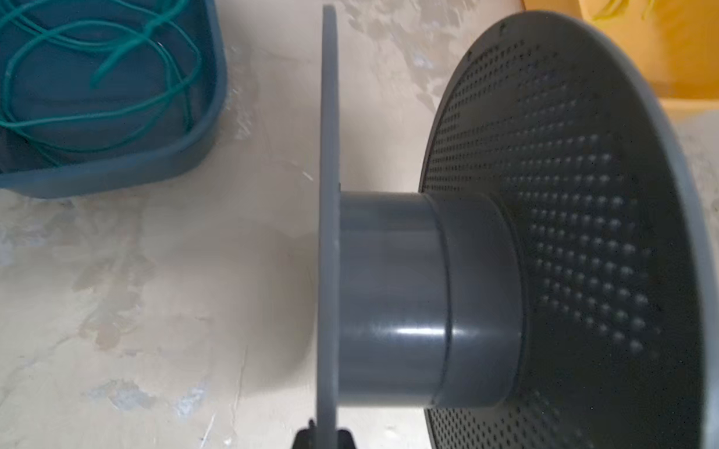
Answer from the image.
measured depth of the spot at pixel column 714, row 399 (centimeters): 6.9
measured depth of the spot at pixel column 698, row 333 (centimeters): 7.0
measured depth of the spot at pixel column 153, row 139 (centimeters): 25.9
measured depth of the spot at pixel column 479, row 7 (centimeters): 36.4
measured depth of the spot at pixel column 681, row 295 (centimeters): 7.3
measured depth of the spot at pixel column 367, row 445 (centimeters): 26.0
